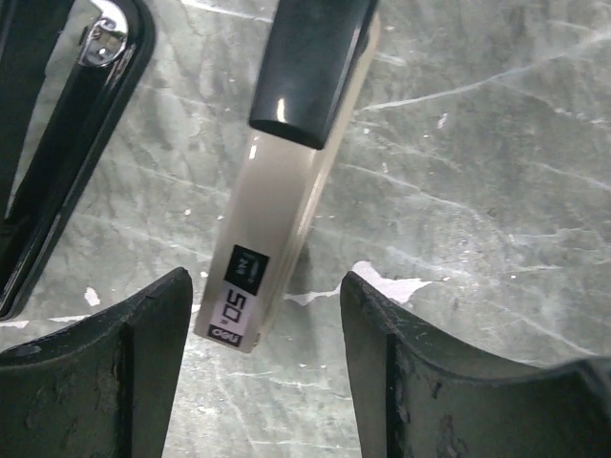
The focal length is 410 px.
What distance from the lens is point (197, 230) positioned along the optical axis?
0.599 ft

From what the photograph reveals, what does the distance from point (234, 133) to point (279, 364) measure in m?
0.106

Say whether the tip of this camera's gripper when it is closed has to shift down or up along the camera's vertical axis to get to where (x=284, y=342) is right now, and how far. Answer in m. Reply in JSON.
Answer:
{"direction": "down", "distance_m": 0.033}

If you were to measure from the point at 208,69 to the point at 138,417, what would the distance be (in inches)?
5.62

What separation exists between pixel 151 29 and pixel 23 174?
0.088m

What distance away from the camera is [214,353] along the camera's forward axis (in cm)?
18.6

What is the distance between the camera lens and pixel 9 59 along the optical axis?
119 millimetres

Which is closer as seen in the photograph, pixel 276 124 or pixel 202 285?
pixel 276 124

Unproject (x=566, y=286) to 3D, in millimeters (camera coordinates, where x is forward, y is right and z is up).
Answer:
(186, 114, -25)

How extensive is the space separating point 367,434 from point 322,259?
86 mm

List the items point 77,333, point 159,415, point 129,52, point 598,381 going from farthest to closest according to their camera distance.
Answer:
point 129,52 > point 159,415 > point 77,333 > point 598,381

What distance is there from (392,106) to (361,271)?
73 mm

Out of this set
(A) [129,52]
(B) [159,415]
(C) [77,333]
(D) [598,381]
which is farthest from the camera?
(A) [129,52]

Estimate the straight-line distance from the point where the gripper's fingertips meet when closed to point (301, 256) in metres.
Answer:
0.038

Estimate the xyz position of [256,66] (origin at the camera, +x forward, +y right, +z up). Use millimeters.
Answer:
(179, -22, 71)

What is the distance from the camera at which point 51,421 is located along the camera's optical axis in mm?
58

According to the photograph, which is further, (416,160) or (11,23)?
(416,160)

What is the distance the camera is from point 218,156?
0.181 m

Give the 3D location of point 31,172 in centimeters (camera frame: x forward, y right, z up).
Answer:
(16.8, -11.7, 2.4)

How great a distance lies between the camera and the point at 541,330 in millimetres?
187

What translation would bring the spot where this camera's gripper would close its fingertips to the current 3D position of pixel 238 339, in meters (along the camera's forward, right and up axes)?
(0.003, -0.010, -0.022)

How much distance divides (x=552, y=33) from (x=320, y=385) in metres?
0.182

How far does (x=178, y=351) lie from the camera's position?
0.128 metres

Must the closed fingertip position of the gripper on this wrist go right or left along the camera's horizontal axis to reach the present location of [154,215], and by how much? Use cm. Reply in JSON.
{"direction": "left", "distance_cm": 5.4}

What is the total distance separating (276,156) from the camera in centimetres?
13.0

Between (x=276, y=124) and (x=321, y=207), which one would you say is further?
(x=321, y=207)

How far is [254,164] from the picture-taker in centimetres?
13.1
